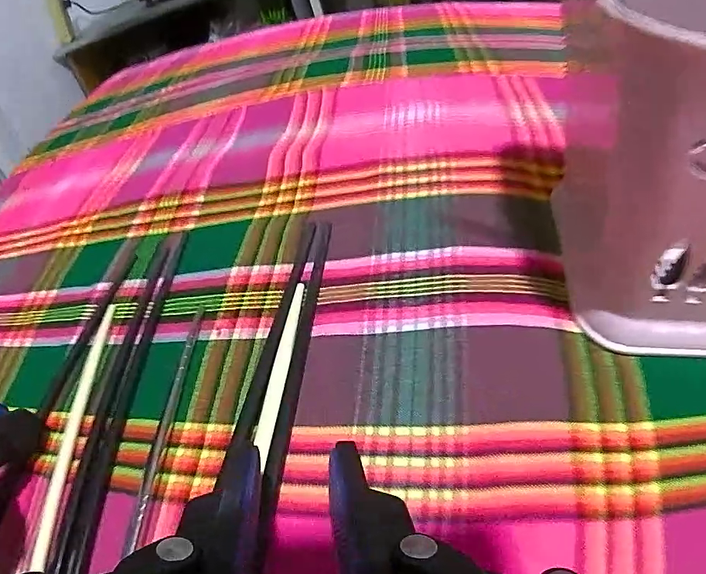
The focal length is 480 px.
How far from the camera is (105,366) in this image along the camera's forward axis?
0.622ft

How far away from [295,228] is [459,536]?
154 mm

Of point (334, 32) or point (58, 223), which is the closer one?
point (58, 223)

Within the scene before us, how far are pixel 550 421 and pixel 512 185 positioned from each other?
0.120 meters

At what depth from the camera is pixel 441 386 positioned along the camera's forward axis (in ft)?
0.509

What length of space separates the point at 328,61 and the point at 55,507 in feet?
1.195

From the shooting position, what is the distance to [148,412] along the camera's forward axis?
16.9 centimetres

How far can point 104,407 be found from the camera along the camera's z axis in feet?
0.564

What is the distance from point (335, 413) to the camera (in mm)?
156

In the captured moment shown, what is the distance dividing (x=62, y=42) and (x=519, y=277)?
1.467 meters

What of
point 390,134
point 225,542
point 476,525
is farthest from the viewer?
point 390,134

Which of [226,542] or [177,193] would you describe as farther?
[177,193]

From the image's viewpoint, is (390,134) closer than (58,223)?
Yes

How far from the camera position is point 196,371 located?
0.179 m

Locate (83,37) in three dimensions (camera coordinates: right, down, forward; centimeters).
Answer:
(-74.1, -75.7, 108.5)

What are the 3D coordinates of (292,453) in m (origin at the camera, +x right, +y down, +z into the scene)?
(-0.019, 0.054, 0.148)

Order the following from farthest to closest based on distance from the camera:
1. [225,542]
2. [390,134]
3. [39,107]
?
[39,107], [390,134], [225,542]

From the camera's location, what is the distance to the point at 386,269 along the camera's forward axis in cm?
19.5

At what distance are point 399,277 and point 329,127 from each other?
0.136 m

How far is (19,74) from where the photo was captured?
3.189 ft

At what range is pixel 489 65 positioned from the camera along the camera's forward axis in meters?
0.313

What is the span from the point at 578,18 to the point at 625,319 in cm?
10.1

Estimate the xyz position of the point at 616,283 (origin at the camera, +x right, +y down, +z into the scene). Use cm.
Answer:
(8.8, -0.3, 14.1)
